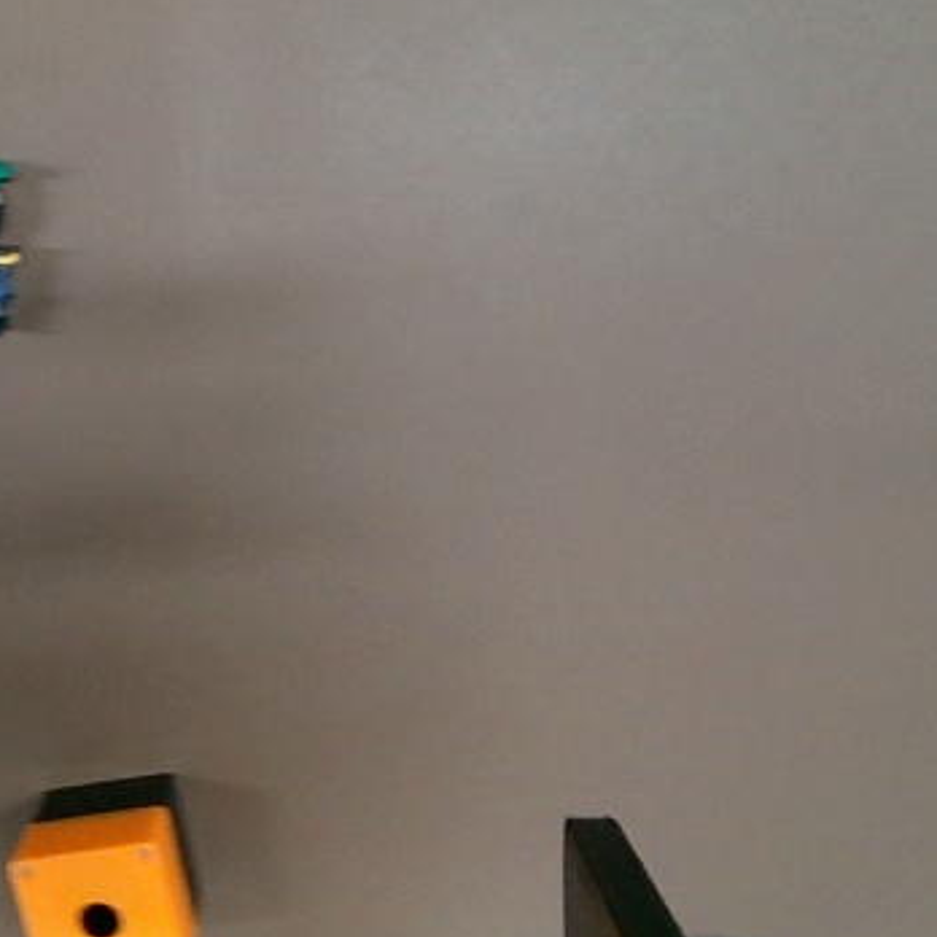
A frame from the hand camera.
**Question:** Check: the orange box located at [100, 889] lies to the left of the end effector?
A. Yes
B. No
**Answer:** A. Yes

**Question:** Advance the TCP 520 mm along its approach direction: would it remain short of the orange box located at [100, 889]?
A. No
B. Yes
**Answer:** A. No

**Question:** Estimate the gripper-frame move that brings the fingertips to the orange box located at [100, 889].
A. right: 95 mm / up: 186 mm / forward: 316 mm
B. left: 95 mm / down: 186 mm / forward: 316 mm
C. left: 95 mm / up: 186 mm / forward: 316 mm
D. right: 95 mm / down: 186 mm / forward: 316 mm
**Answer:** B. left: 95 mm / down: 186 mm / forward: 316 mm

